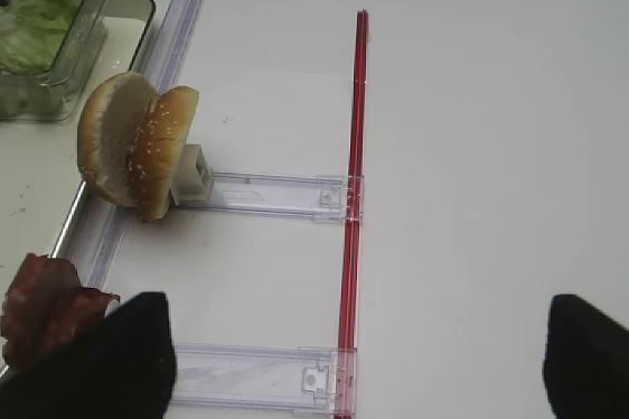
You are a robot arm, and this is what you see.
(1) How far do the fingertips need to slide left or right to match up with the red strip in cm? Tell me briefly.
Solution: Estimate: 0.6cm left.
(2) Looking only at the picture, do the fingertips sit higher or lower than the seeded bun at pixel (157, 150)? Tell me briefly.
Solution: The fingertips are lower in the picture.
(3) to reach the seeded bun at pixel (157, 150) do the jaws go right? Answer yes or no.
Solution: no
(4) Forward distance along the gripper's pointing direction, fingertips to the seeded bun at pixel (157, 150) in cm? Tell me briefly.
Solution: About 21.3cm, forward only.
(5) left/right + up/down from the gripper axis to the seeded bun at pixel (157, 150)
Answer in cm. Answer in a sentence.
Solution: It's 11.9cm left and 2.7cm down.
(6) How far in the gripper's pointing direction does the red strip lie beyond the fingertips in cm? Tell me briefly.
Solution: Estimated 20.6cm.
